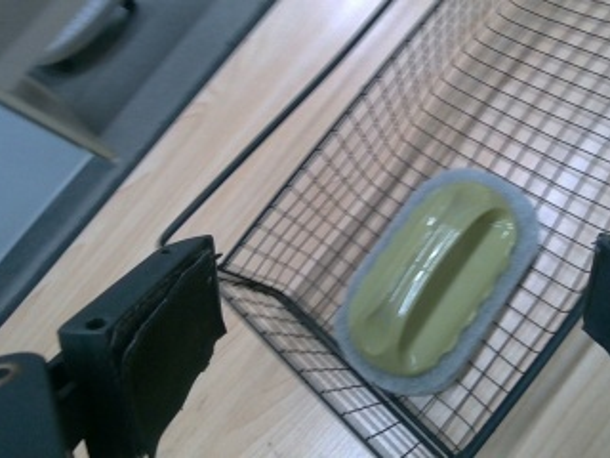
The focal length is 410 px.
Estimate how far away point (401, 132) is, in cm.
29.6
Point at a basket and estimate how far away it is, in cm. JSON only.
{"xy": [574, 96], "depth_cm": 26.5}
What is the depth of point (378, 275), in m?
0.221
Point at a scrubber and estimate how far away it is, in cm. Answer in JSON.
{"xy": [441, 270], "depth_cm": 21.2}
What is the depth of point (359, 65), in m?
0.332
